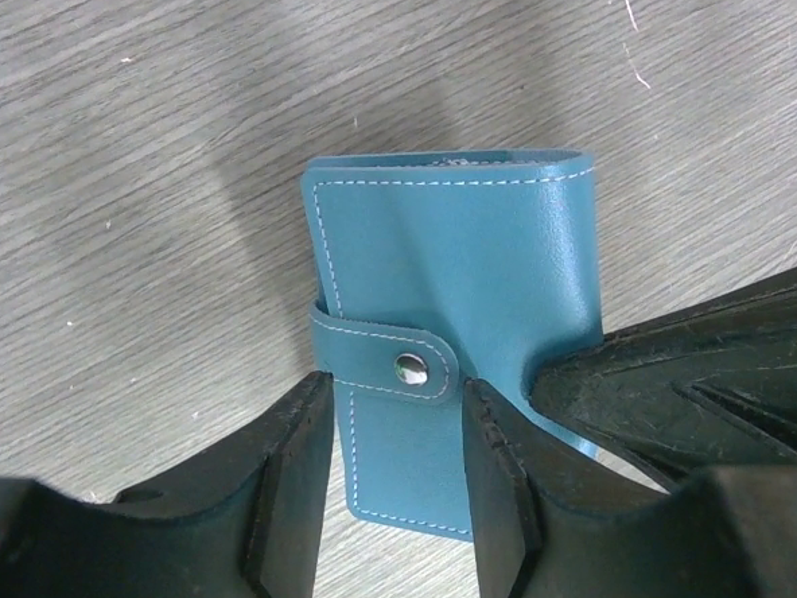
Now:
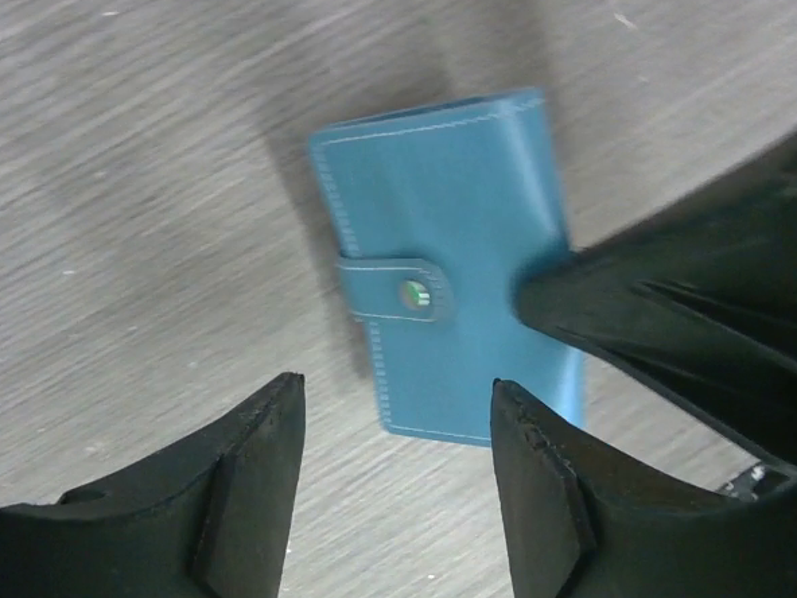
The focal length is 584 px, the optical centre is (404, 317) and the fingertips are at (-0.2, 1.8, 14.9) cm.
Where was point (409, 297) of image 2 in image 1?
[402, 370]
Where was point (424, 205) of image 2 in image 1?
[434, 268]
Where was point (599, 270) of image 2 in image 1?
[642, 366]
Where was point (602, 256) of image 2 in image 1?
[649, 351]
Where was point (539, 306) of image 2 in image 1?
[558, 395]
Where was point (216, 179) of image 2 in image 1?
[229, 230]
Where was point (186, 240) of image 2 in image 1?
[194, 291]
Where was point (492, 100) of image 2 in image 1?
[528, 161]
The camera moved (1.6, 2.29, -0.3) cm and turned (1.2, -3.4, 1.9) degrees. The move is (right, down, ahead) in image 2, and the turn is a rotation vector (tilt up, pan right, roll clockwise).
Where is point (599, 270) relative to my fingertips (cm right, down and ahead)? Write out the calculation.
In image 1: (642, 366)
Lens distortion: small
With the camera's turn undone = (642, 366) rotated by (-1.2, 3.4, -1.9) degrees = (686, 371)
Shift in y = 371 - 270 = 101 px
Pixels from centre = 371 - 317 = 54 px
Depth = (focal length × move down - pixels from centre × move ahead) / shift = (584 × 2.29 - 54 × (-0.3)) / 101 = (1337.36 - (-16.2)) / 101 = 1353.56 / 101 = 13.4 cm
Right of the camera = (x - centre x) × depth / focal length = (599 - 404) × 13.4 / 584 = 4.5 cm
Down from the camera = (y - centre y) × depth / focal length = (270 - 317) × 13.4 / 584 = -1.1 cm
From the fingertips = (right, down, depth) - fingertips = (4.5, -1.1, 13.4) - (-0.2, 1.8, 14.9) = (4.7, -2.9, -1.5) cm
Between the fingers? no
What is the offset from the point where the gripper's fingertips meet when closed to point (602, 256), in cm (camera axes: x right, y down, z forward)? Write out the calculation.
In image 1: (649, 351)
Lens distortion: small
With the camera's turn undone = (649, 351) rotated by (-1.2, 3.4, -1.9) degrees = (692, 355)
Shift in y = 355 - 256 = 99 px
Pixels from centre = 355 - 317 = 38 px
Depth = (focal length × move down - pixels from centre × move ahead) / shift = (584 × 2.29 - 38 × (-0.3)) / 99 = (1337.36 - (-11.4)) / 99 = 1348.76 / 99 = 13.6 cm
Right of the camera = (x - centre x) × depth / focal length = (602 - 404) × 13.6 / 584 = 4.6 cm
Down from the camera = (y - centre y) × depth / focal length = (256 - 317) × 13.6 / 584 = -1.4 cm
From the fingertips = (right, down, depth) - fingertips = (4.6, -1.4, 13.6) - (-0.2, 1.8, 14.9) = (4.8, -3.2, -1.3) cm
Between the fingers? no
